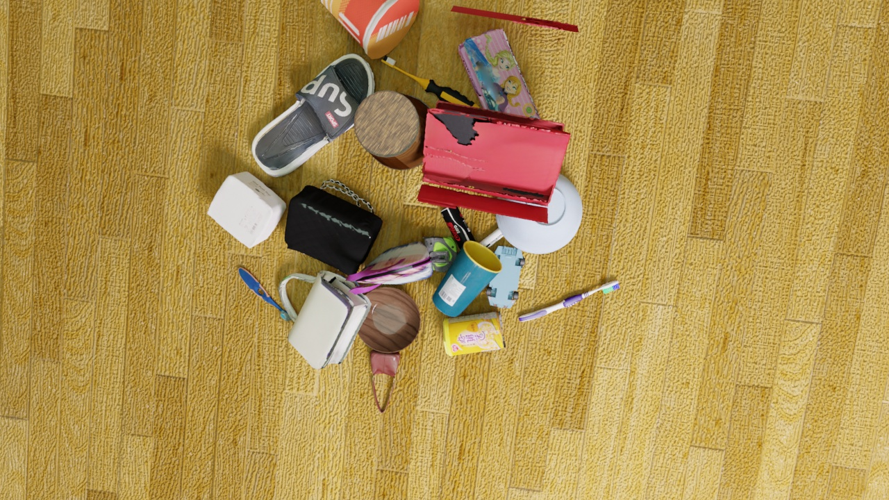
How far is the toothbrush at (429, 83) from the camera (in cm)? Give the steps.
Edge pixels: (381, 59), (477, 106)
Physical span across the view ≈ 18.5 cm
Span in the image = √((477 − 381)² + (106 − 59)²) = 107 px
Focal length ≈ 640 px
Depth = focal length × physical span ÷ span in the image = 640 × 18.5 ÷ 107 = 110.7 cm
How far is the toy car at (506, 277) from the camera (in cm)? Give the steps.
Edge pixels: (511, 246), (499, 307)
Physical span across the view ≈ 11.0 cm
Span in the image = √((511 − 499)² + (307 − 246)²) = 62 px
Depth = focal length × physical span ÷ span in the image = 640 × 11.0 ÷ 62 = 113.5 cm
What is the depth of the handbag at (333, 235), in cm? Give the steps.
Edge pixels: (288, 204), (373, 244)
Physical span across the view ≈ 16.6 cm
Span in the image = √((373 − 288)² + (244 − 204)²) = 94 px
Depth = focal length × physical span ÷ span in the image = 640 × 16.6 ÷ 94 = 113.0 cm
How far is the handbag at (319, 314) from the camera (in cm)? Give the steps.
Edge pixels: (322, 270), (322, 368)
Physical span across the view ≈ 17.5 cm
Span in the image = 368 − 270 = 98 px
Depth = focal length × physical span ÷ span in the image = 640 × 17.5 ÷ 98 = 114.3 cm
